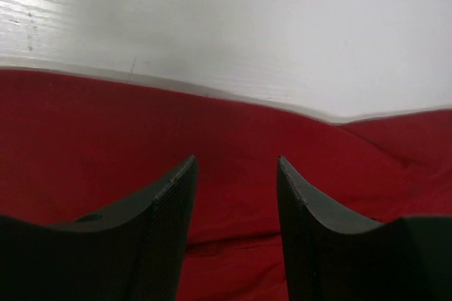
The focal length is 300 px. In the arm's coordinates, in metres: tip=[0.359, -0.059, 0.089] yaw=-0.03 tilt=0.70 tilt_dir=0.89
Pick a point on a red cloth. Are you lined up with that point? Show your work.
Red cloth: at (85, 141)
Going straight down, the gripper lands at: (191, 119)
Error right in the picture ≈ -0.067 m
Error up in the picture ≈ -0.005 m
Picture right, in the arm's axes = (cos(yaw), sin(yaw)) = (cos(-0.03), sin(-0.03)) = (1.000, -0.030)
Picture up, in the arm's axes = (-sin(yaw), cos(yaw)) = (0.030, 1.000)
Move = error right · picture right + error up · picture up = -0.067 · (1.000, -0.030) + (-0.005) · (0.030, 1.000) = (-0.067, -0.003) m
Goal = tip + move = (0.359, -0.059) + (-0.067, -0.003) = (0.292, -0.062) m
Length of the move = √((-0.067)² + (-0.003)²) = 0.067 m
Lined up (within 0.02 m)? 0.067 ≥ 0.02, so no
